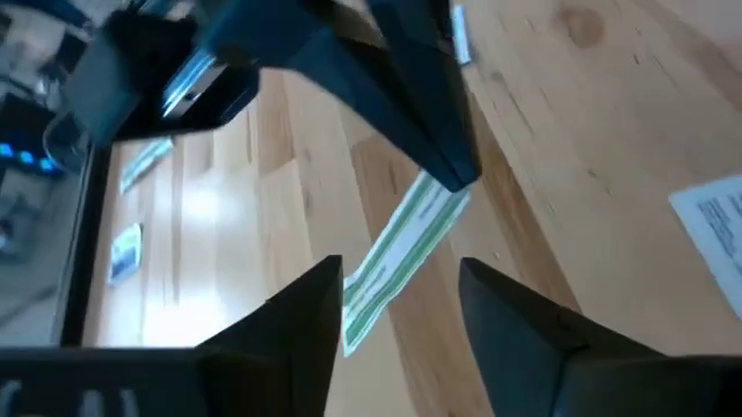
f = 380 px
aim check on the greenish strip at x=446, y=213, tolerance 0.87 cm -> no
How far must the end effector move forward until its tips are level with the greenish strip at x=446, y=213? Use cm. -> 2.1 cm along the approach axis.
